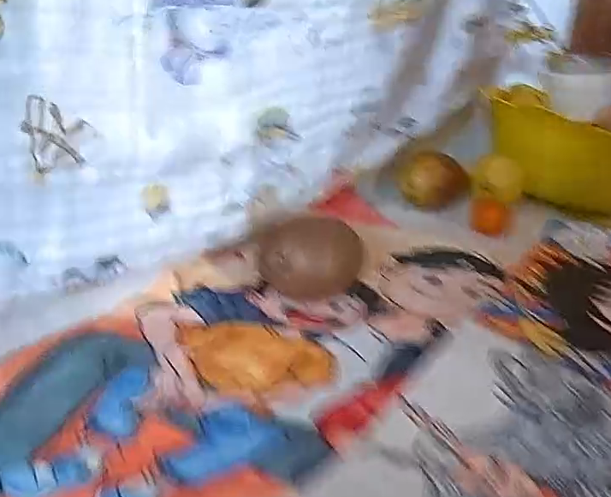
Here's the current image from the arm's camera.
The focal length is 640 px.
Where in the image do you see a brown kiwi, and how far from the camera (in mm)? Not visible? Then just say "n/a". 311,257, 353 millimeters
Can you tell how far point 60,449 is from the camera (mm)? About 225 millimeters
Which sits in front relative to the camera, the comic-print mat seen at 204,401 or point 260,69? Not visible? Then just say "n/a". The comic-print mat seen at 204,401
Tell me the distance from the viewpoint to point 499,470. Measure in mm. About 243 millimeters
